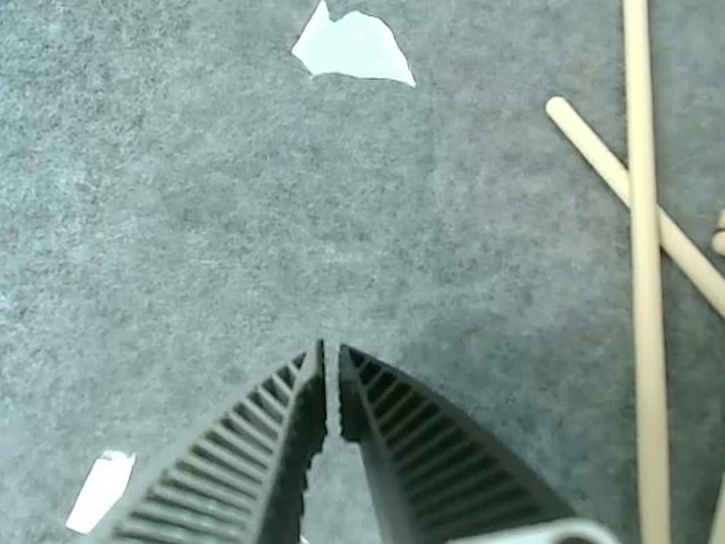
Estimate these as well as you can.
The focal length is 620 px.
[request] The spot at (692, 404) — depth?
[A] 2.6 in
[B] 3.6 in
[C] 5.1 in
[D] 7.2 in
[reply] C
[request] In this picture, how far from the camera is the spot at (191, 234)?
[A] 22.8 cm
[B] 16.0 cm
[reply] B
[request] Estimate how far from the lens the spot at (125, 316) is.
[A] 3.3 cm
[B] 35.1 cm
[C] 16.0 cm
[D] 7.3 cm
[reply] C
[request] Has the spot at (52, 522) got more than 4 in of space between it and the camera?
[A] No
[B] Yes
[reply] B
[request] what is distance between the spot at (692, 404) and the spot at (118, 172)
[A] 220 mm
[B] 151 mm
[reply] B
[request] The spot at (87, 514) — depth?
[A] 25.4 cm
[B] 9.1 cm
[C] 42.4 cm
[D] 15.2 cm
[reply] D
